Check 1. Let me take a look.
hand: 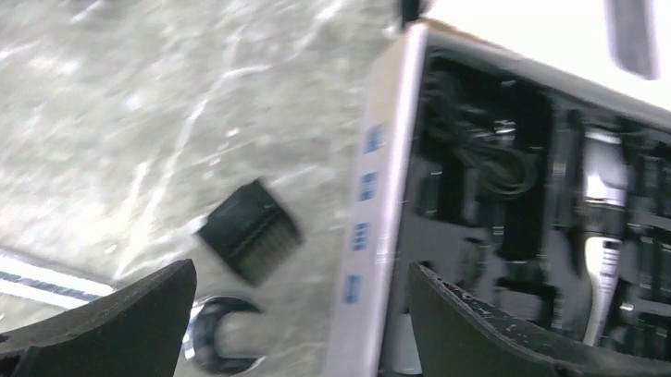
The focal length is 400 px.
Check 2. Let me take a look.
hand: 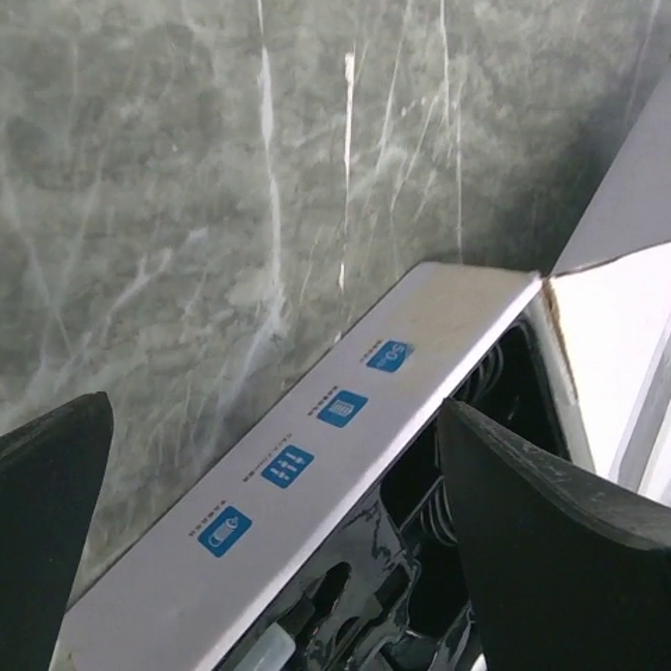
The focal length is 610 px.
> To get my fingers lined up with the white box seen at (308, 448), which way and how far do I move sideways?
0.010 metres to the right.
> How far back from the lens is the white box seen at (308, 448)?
0.211 metres.
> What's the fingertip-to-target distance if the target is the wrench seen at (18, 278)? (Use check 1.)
0.155 metres.
